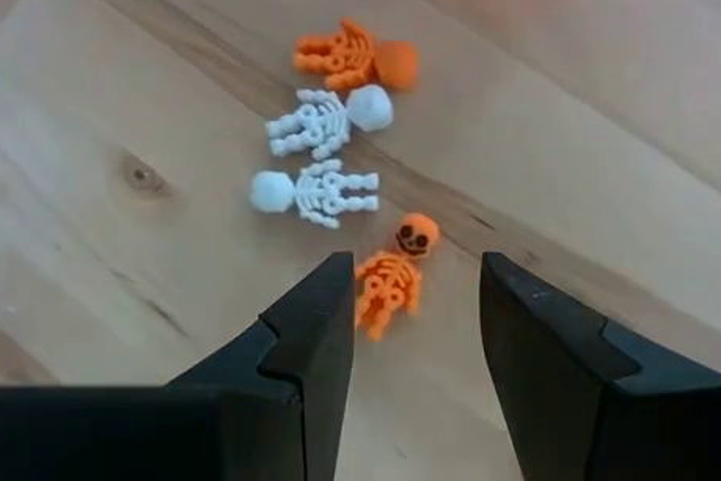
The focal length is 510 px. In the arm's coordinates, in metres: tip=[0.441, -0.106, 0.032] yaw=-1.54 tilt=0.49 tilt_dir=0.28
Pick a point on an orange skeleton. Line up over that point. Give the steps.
Orange skeleton: at (395, 275)
Going straight down, the gripper lands at: (431, 276)
Gap right in the image: about -0.009 m
Gap up in the image: about 0.000 m
Image right, in the arm's axes = (cos(yaw), sin(yaw)) = (cos(-1.54), sin(-1.54)) = (0.031, -1.000)
Image up, in the arm's axes = (-sin(yaw), cos(yaw)) = (1.000, 0.031)
Move = gap right * image right + gap up * image up = -0.009 * (0.031, -1.000) + 0.000 * (1.000, 0.031) = (0.000, 0.009) m
Target = tip + move = (0.441, -0.106) + (0.000, 0.009) = (0.441, -0.097) m
Distance to move = sqrt(0.000^2 + 0.009^2) = 0.009 m
Lined up already (within 0.02 m)? 0.009 < 0.02, so yes
